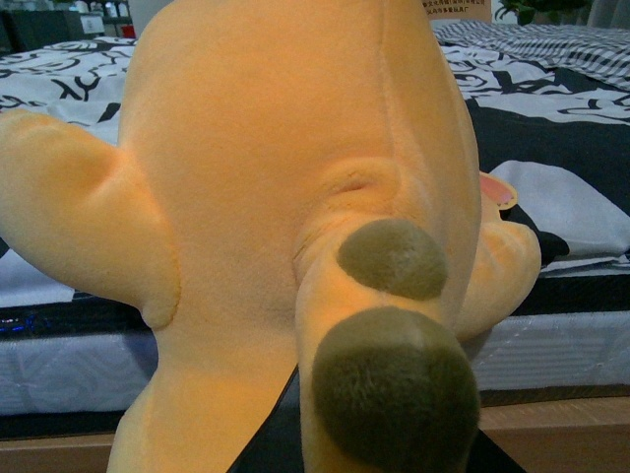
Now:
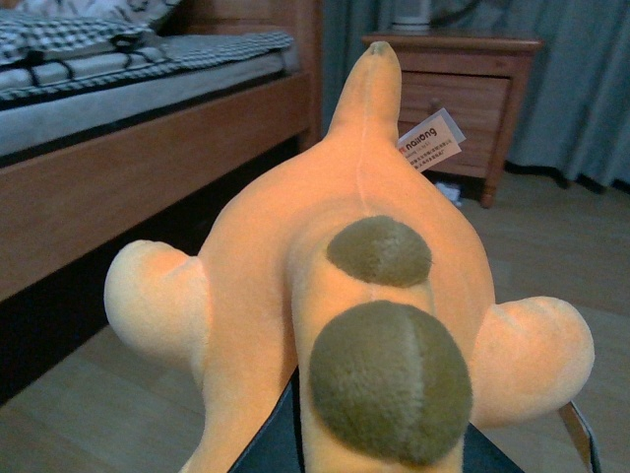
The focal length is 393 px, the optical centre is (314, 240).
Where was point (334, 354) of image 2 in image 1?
on the gripper
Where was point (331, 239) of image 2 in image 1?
moved
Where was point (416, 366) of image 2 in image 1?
on the gripper
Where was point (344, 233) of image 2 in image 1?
moved
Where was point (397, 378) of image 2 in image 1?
on the gripper
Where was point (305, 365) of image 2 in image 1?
on the gripper
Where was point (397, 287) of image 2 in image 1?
moved
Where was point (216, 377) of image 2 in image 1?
moved
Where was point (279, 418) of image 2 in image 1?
on the gripper
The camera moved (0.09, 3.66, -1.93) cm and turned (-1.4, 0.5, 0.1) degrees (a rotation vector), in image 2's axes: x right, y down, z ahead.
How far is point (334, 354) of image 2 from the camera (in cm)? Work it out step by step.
Same point in image 1: it moves with the camera, so can't triangulate
Depth by eye: about 5.9 cm
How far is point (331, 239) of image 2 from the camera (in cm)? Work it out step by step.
Same point in image 1: it moved, so can't triangulate
Depth by eye: about 7.7 cm
